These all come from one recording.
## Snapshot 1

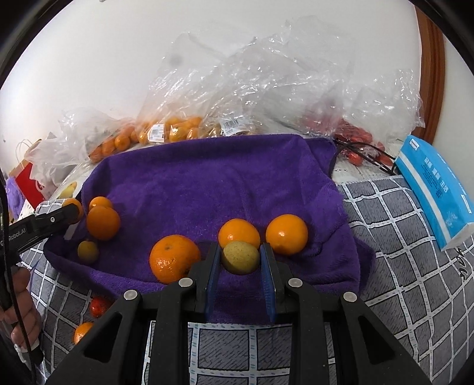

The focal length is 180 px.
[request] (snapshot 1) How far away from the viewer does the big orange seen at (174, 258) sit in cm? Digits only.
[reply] 12.0
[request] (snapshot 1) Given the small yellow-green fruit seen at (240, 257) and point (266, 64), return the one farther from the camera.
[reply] point (266, 64)
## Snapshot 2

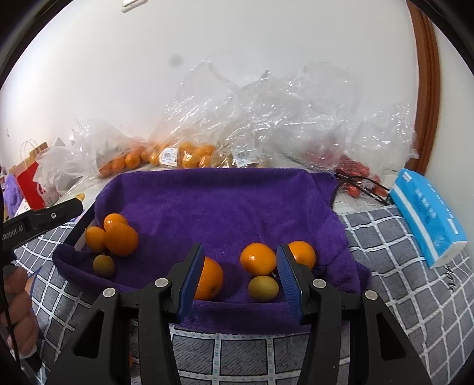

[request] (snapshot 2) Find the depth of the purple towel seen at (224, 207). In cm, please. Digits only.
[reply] 24.9
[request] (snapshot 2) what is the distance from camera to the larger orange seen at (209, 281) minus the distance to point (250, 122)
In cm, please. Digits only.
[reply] -16.7
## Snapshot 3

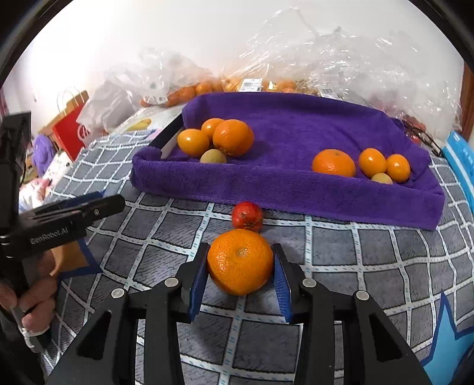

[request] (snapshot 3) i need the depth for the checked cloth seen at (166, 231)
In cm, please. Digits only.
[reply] 14.5
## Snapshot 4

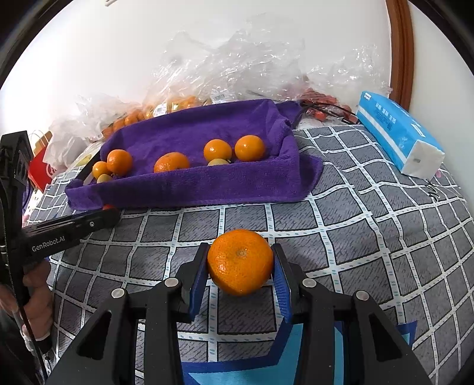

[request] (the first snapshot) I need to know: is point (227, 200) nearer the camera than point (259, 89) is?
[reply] yes
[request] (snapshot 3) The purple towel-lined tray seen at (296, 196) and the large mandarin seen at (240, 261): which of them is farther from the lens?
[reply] purple towel-lined tray
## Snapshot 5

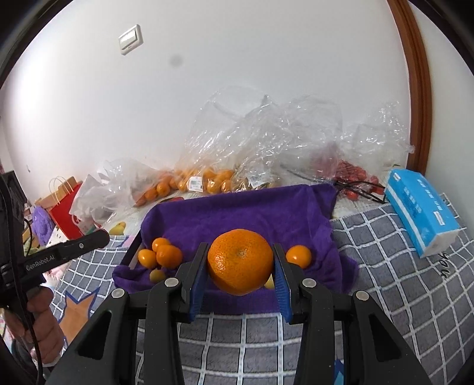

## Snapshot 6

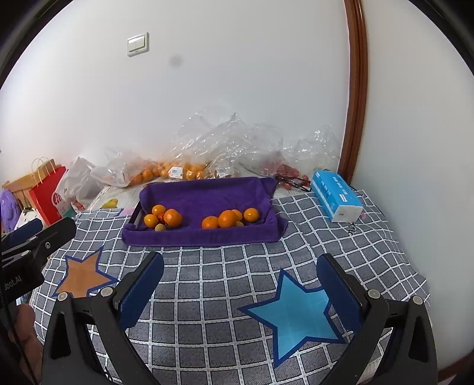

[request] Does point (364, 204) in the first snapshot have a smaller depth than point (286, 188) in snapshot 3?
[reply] no
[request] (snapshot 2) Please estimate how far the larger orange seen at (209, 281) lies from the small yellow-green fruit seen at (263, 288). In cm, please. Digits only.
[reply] 4.4
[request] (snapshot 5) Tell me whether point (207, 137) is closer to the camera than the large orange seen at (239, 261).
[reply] no
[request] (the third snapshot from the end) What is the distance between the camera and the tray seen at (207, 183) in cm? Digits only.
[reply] 16.4
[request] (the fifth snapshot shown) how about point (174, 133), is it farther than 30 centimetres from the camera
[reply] yes
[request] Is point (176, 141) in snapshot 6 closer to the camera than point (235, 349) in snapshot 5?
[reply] no
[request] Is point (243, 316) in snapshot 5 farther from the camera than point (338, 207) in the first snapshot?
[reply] yes
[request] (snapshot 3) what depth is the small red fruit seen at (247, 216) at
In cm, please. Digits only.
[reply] 12.9
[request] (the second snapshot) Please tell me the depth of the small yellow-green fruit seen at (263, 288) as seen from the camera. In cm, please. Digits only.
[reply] 13.5
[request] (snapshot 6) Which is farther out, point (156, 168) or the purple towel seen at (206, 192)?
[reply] point (156, 168)
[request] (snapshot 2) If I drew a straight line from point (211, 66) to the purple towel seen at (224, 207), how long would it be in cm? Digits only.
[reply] 24.2
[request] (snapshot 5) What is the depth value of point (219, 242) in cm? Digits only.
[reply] 10.4
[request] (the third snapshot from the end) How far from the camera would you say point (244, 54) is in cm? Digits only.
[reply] 26.3
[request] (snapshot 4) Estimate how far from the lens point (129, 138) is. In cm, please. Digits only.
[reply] 31.6
